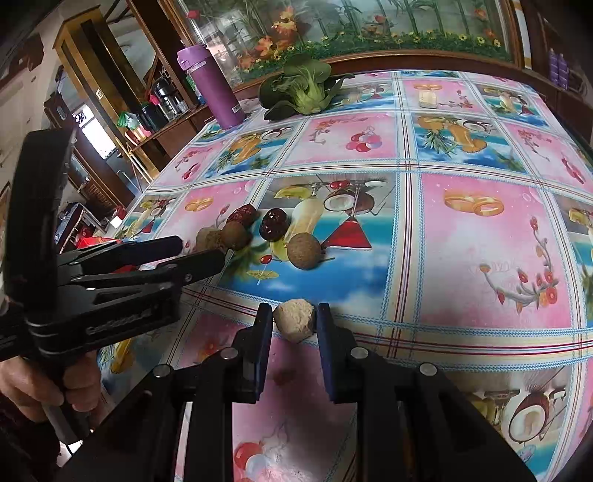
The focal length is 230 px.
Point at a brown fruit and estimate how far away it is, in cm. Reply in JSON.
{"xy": [303, 250], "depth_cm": 13.9}
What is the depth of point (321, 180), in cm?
20.1
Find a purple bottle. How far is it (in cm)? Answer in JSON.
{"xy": [221, 102], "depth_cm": 38.9}
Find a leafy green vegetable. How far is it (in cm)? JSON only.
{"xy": [305, 89], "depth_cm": 28.2}
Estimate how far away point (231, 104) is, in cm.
40.0
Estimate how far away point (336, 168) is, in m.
0.205
